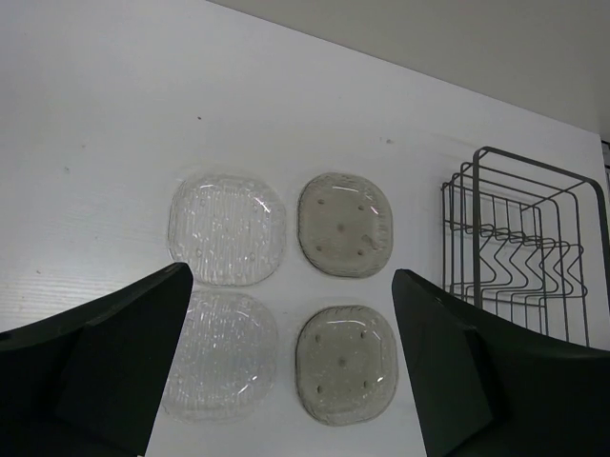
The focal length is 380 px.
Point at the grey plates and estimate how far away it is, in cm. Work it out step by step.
Position in the image: (345, 225)
Endpoints: (345, 173), (345, 277)
Span in the image = 277 − 173 = 104 px
Physical span ≈ 14.9 cm
Depth = focal length × physical span ÷ span in the image = 380 × 14.9 ÷ 104 = 54.4 cm
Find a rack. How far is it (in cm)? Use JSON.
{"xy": [519, 252], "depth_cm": 62.7}
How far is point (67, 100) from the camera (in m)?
0.429
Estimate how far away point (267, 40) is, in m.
0.540
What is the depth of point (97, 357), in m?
0.086
